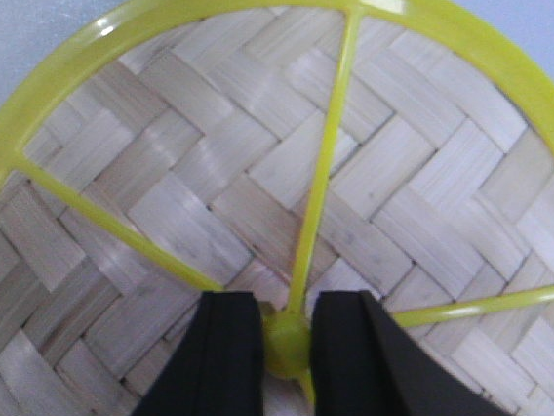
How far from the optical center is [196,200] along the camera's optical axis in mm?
134

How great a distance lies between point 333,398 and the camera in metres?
0.08

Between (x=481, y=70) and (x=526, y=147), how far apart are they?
27mm

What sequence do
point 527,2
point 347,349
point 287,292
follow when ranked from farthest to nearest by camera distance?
1. point 527,2
2. point 287,292
3. point 347,349

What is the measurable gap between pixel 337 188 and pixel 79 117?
0.260ft

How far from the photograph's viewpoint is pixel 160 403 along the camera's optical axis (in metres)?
0.08

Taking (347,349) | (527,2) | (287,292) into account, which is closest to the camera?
(347,349)

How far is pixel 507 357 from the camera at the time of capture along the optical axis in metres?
0.14

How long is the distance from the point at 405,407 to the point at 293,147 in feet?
0.26

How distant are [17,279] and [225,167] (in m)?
0.07

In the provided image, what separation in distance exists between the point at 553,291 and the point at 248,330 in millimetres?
99

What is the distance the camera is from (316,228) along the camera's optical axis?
131 millimetres

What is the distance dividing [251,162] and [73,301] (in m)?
0.06

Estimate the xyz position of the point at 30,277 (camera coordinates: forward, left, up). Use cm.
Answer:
(14.2, 7.1, -2.0)

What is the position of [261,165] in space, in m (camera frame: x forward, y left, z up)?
(0.135, 0.004, 0.012)

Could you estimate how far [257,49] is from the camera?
143 mm

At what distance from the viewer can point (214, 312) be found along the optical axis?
0.337 feet

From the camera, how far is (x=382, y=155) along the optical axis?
0.449 ft

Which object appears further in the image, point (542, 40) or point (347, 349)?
point (542, 40)

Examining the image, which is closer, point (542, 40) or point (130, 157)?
point (130, 157)

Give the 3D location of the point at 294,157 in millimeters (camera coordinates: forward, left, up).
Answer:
(135, -5, 14)

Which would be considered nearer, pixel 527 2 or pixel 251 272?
pixel 251 272

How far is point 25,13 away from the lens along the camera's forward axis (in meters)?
0.17
